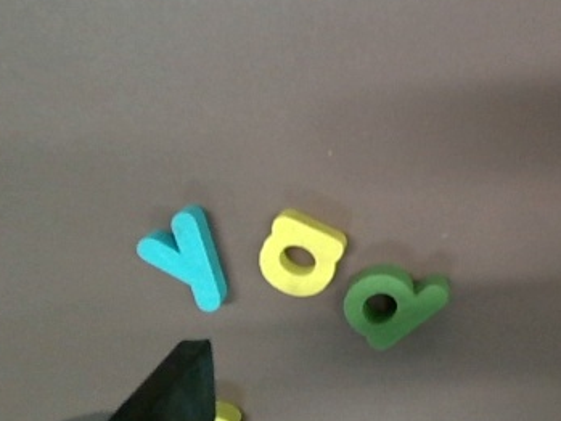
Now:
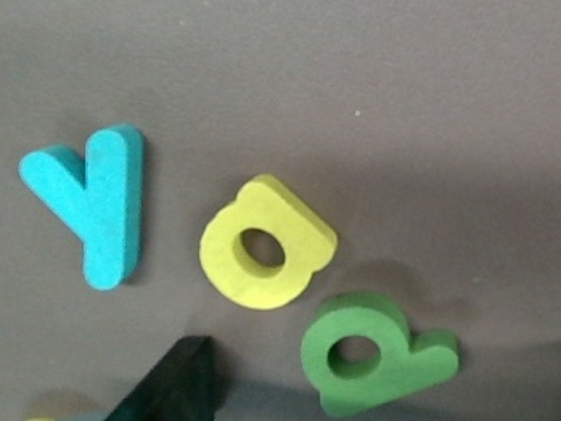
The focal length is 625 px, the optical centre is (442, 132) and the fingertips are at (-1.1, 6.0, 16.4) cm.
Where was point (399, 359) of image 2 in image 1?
[409, 301]
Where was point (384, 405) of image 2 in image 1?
[411, 332]
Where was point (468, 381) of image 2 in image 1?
[462, 302]
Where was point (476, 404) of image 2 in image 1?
[472, 315]
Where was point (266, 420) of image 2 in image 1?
[340, 362]
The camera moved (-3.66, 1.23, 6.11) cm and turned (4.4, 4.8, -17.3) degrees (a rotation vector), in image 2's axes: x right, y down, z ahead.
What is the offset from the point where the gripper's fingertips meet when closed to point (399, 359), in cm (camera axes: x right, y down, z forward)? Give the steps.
In image 1: (409, 301)
Lens distortion: small
Corrected for the turn = (409, 301) rotated by (-4.4, -4.8, 17.3) degrees = (297, 329)
Disparity in x = 297 − 399 = -102 px
Pixels from centre = 297 − 442 = -145 px
Depth = (focal length × move right − pixels from centre × move ahead) ÷ disparity = (625 × (-3.66) − (-145) × 6.11) ÷ (-102) = (-2287.5 − (-885.95)) ÷ (-102) = -1401.55 ÷ (-102) = 13.7 cm
Right of the camera = (x − centre x) × depth ÷ focal length = (399 − 442) × 13.7 ÷ 625 = -0.9 cm
Down from the camera = (y − centre y) × depth ÷ focal length = (359 − 132) × 13.7 ÷ 625 = 5.0 cm
From the fingertips = (right, down, depth) − fingertips = (-0.9, 5.0, 13.7) − (-1.1, 6.0, 16.4) = (0.2, -1.0, -2.7) cm
Between the fingers? maybe
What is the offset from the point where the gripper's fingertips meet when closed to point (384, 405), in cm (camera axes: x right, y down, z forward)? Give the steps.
In image 1: (411, 332)
Lens distortion: small
Corrected for the turn = (411, 332) rotated by (-4.4, -4.8, 17.3) degrees = (289, 361)
Disparity in x = 289 − 384 = -95 px
Pixels from centre = 289 − 442 = -153 px
Depth = (focal length × move right − pixels from centre × move ahead) ÷ disparity = (625 × (-3.66) − (-153) × 6.11) ÷ (-95) = (-2287.5 − (-934.83)) ÷ (-95) = -1352.67 ÷ (-95) = 14.2 cm
Right of the camera = (x − centre x) × depth ÷ focal length = (384 − 442) × 14.2 ÷ 625 = -1.3 cm
Down from the camera = (y − centre y) × depth ÷ focal length = (405 − 132) × 14.2 ÷ 625 = 6.2 cm
From the fingertips = (right, down, depth) − fingertips = (-1.3, 6.2, 14.2) − (-1.1, 6.0, 16.4) = (-0.2, 0.2, -2.2) cm
Between the fingers? yes
